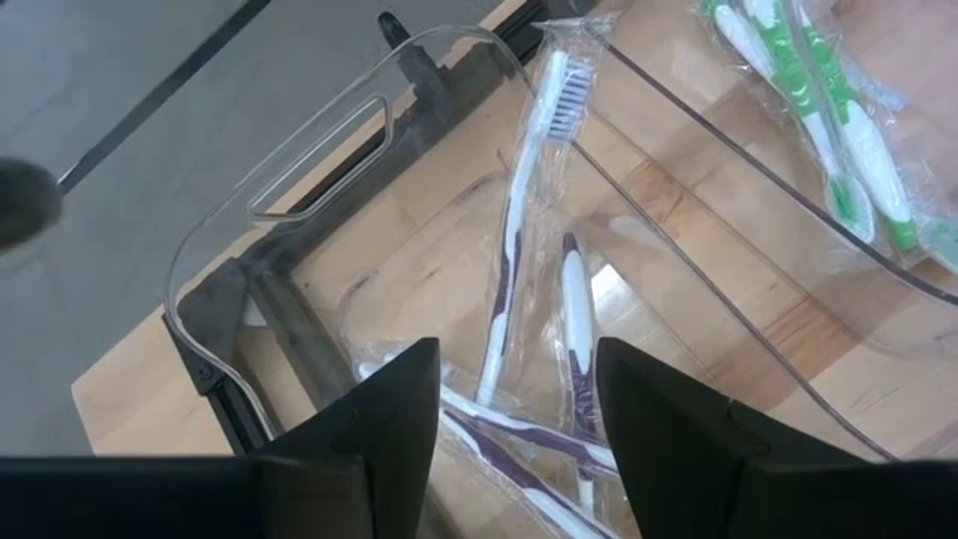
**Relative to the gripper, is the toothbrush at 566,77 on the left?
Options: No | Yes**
No

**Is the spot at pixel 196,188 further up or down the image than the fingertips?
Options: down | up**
up

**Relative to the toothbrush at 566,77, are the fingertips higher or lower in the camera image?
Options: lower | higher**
lower

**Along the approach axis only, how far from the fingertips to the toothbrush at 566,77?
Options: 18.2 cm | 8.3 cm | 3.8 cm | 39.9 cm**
8.3 cm

